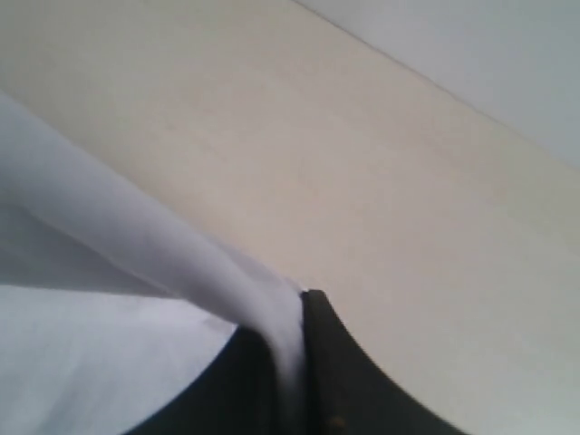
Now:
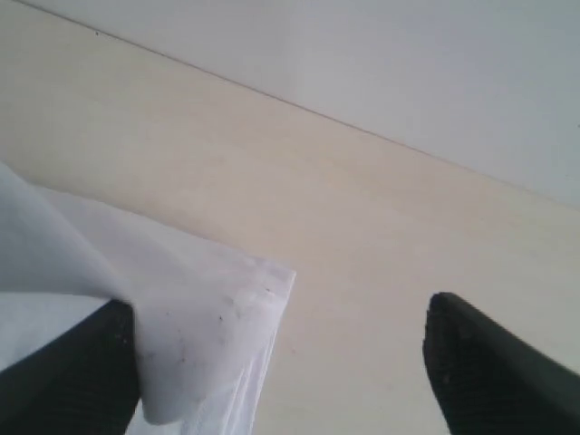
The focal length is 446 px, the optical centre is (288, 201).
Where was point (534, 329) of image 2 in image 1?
[570, 345]
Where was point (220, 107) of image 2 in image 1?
[255, 31]
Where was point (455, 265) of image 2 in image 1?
[496, 261]
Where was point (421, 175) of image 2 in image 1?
[474, 151]
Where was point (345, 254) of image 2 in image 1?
[375, 227]
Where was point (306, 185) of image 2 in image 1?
[342, 141]
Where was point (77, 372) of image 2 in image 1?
on the gripper
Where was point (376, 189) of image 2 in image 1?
[421, 159]
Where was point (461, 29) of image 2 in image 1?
out of view
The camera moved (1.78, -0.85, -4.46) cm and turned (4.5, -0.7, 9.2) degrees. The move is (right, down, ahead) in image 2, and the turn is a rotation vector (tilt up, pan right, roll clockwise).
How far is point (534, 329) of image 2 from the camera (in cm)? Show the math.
In image 1: (570, 345)
Lens distortion: small
Without the rotation = (570, 345) rotated by (-4.5, 0.7, -9.2) degrees = (608, 336)
Shift in x = 608 − 534 = 74 px
Pixels from centre = 608 − 288 = 320 px
Depth = (focal length × move right − pixels from centre × move ahead) ÷ shift = (446 × 1.78 − 320 × (-4.46)) ÷ 74 = (793.88 − (-1427.2)) ÷ 74 = 2221.08 ÷ 74 = 30.0 cm
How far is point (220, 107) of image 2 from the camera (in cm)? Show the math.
In image 1: (255, 31)
Lens distortion: small
Without the rotation = (255, 31) rotated by (-4.5, 0.7, -9.2) degrees = (238, 77)
Shift in y = 77 − 107 = -30 px
Pixels from centre = 77 − 201 = -124 px
Depth = (focal length × move down − pixels from centre × move ahead) ÷ shift = (446 × (-0.85) − (-124) × (-4.46)) ÷ (-30) = (-379.1 − 553.04) ÷ (-30) = -932.14 ÷ (-30) = 31.1 cm
